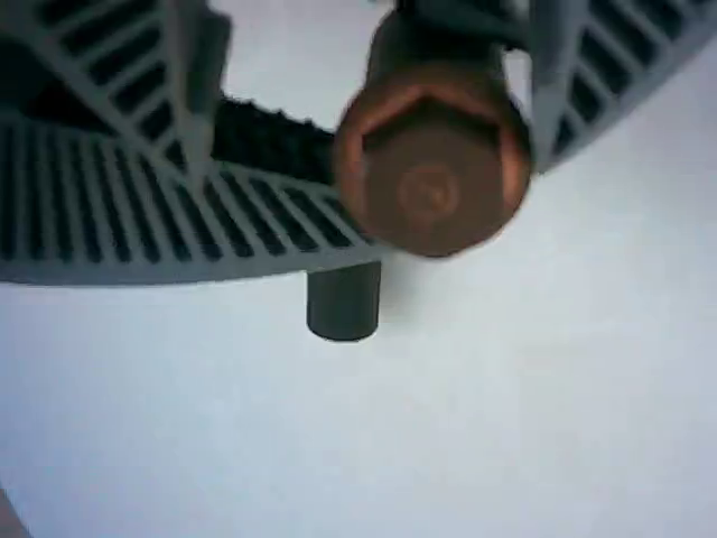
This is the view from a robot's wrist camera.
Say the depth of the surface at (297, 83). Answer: 9 inches.
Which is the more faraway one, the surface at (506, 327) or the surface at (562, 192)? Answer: The surface at (506, 327).
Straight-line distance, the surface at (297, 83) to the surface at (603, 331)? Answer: 7 inches.
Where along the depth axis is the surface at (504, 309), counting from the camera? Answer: 10 inches.
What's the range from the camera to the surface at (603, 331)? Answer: 9 inches.
